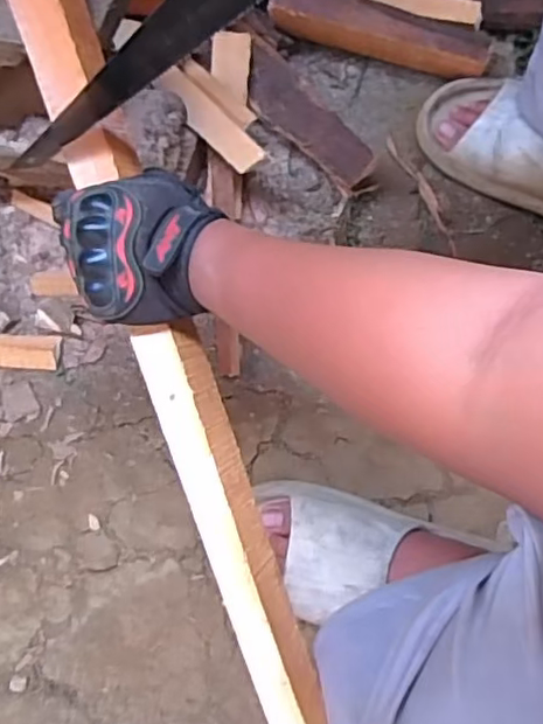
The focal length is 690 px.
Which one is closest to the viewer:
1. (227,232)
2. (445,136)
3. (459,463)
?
(459,463)

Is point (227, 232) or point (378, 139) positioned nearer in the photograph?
point (227, 232)

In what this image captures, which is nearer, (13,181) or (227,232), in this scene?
(227,232)

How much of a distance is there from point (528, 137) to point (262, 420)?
1.292ft

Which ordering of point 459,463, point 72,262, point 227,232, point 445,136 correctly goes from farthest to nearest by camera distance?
point 445,136 → point 72,262 → point 227,232 → point 459,463

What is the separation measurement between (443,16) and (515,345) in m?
0.591

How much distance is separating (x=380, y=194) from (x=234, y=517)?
412 millimetres

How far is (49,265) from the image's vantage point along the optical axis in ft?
2.492

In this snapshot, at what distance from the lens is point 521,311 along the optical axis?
0.263m

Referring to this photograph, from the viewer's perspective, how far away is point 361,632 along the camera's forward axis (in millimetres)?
491

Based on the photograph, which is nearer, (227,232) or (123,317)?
(227,232)

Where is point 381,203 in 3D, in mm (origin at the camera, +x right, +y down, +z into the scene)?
(123, -178, 752)

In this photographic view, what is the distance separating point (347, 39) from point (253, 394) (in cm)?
40.2

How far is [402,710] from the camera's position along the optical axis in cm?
23.4

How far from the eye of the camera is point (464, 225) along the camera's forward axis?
2.439ft

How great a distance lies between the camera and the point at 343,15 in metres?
0.710

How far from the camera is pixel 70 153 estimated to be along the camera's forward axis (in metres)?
0.511

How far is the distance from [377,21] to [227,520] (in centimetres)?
52.6

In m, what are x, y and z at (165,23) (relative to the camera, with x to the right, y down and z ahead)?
(-0.062, -0.199, 0.394)

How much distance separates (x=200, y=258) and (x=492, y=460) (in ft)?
0.791

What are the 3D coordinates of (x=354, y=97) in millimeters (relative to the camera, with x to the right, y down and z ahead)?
(95, -303, 762)

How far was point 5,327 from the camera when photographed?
746 millimetres

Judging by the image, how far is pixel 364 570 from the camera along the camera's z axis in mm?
619
